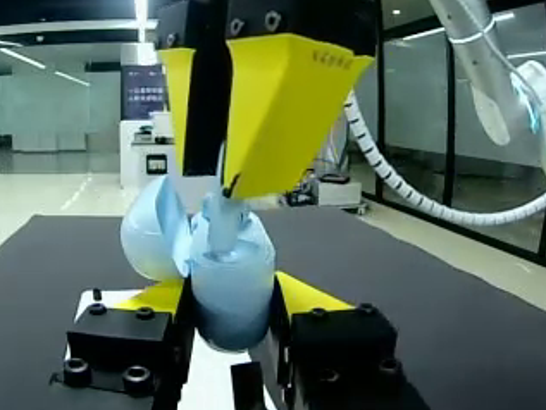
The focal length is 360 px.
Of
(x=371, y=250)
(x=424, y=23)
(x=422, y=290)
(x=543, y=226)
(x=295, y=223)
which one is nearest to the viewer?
(x=422, y=290)

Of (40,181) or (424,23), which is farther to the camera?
(40,181)

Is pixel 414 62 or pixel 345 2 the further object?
pixel 414 62

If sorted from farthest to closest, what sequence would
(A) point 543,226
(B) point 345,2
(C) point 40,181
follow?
1. (C) point 40,181
2. (A) point 543,226
3. (B) point 345,2

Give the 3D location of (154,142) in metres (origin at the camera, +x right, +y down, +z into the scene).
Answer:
(-0.861, -0.442, 2.505)

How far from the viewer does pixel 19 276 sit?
1.291 ft

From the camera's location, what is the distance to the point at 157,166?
2.470 m

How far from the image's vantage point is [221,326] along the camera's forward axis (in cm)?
10.4

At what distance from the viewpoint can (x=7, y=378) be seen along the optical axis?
21.6cm

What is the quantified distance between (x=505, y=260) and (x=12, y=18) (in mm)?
6409

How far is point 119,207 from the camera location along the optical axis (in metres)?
3.014

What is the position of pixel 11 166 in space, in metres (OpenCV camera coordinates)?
(-3.681, -0.395, 4.154)

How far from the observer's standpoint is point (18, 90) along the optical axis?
13.246 ft

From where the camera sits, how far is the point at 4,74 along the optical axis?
3948mm

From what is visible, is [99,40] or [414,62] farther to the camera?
[99,40]

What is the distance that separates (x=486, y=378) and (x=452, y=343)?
2.43 inches

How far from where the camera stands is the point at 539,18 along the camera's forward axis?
6.338 feet

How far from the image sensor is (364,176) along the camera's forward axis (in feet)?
12.412

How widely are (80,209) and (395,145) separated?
298.3cm

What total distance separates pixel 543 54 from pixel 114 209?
3.684 metres

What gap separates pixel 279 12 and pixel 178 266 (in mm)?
75

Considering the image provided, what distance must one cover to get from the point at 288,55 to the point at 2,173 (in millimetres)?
5576

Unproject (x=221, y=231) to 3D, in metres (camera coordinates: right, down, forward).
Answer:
(-0.014, 0.007, 0.099)
